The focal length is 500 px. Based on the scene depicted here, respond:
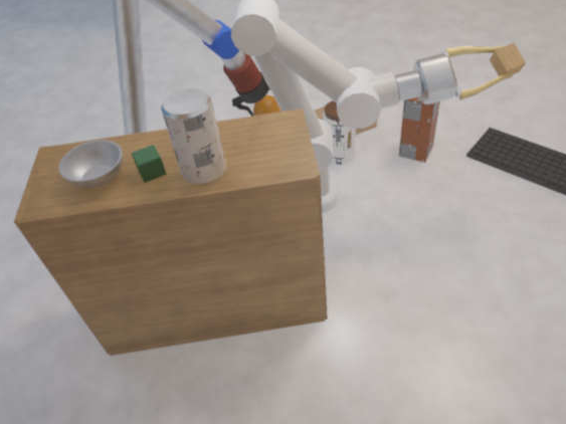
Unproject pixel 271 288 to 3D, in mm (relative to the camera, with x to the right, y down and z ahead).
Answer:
(-19, 135, 886)

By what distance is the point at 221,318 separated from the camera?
932 mm

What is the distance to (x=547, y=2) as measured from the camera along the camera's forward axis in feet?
5.872

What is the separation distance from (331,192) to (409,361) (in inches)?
16.90

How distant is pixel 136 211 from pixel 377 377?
1.681 feet

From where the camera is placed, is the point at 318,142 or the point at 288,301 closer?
the point at 288,301

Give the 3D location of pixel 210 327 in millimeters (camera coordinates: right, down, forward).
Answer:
(-136, 216, 949)

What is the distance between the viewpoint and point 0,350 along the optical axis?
100.8 cm

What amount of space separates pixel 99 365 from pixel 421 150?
0.872 m

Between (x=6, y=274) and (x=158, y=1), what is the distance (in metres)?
0.692

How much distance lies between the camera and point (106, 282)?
2.681ft

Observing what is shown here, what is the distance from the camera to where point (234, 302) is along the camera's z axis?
35.52 inches

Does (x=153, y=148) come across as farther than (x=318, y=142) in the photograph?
No

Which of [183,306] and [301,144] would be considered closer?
[301,144]

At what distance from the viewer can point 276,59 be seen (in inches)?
36.02

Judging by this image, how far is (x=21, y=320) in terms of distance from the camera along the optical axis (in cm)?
105.4

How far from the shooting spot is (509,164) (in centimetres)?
121.8
